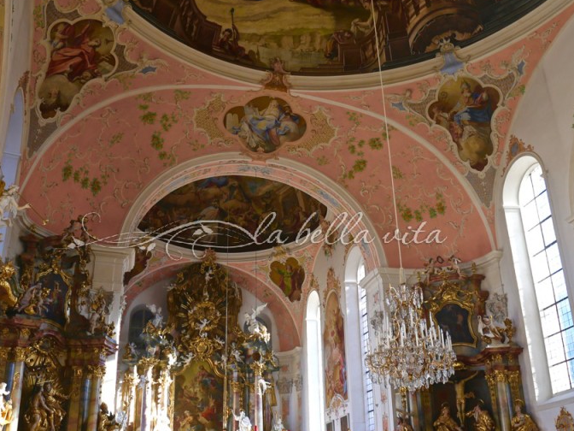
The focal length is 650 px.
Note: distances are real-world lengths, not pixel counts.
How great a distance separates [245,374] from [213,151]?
28.3 feet

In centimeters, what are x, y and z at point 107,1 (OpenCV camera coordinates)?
(-325, -387, 1171)

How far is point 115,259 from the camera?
14.4 m

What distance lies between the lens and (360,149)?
15444 millimetres

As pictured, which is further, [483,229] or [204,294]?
[204,294]

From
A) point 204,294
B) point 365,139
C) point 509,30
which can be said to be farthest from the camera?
point 204,294

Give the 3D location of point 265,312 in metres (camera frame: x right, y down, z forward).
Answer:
(-0.78, 3.45, 22.93)

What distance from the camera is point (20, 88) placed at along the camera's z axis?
37.4 ft

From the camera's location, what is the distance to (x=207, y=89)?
14116 millimetres

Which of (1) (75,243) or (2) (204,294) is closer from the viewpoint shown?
(1) (75,243)

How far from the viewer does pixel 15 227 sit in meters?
12.6

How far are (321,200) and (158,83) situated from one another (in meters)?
5.17

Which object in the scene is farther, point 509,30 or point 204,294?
point 204,294

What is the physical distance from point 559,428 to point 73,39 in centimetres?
1142

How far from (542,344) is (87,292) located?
30.9 ft

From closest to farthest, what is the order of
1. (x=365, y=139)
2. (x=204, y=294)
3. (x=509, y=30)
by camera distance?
1. (x=509, y=30)
2. (x=365, y=139)
3. (x=204, y=294)

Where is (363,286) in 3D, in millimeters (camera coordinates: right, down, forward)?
(1903, 1787, 16294)

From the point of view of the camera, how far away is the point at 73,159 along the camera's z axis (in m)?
13.6

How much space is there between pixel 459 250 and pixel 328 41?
18.4 feet

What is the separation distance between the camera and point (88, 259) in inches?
546

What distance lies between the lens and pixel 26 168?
12.4m

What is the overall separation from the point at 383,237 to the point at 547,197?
407cm

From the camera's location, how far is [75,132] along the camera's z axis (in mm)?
13317
